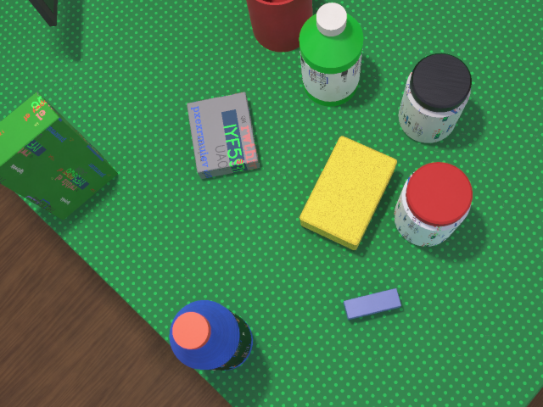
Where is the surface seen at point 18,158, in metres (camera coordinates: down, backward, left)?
(-0.042, -0.617, 0.237)

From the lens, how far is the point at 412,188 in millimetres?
642

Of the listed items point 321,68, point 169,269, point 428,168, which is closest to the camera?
point 428,168

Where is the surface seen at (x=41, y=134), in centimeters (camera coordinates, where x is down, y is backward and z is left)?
(-6.4, -61.4, 21.4)

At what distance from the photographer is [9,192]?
1.699 meters

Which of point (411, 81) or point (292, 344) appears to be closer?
point (411, 81)

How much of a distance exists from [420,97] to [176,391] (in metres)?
1.093

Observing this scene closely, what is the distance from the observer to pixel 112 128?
0.802 meters

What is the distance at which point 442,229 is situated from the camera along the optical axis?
0.649 m

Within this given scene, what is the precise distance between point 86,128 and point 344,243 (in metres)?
0.345

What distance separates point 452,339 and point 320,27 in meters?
0.357

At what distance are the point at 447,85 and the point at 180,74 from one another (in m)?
0.327

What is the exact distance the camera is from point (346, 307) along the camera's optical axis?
2.316 feet

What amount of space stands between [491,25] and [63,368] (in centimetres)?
124.9

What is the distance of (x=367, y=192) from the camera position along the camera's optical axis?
2.344 ft

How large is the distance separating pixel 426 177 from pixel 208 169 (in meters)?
0.248

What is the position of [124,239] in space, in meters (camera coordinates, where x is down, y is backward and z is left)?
(0.042, -0.766, 0.171)

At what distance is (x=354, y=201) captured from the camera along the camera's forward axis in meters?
0.713

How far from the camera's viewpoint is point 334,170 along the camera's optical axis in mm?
724

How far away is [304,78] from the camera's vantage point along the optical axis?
75.7 cm

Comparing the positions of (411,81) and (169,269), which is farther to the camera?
(169,269)

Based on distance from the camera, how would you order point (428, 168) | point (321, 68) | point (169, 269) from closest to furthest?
1. point (428, 168)
2. point (321, 68)
3. point (169, 269)
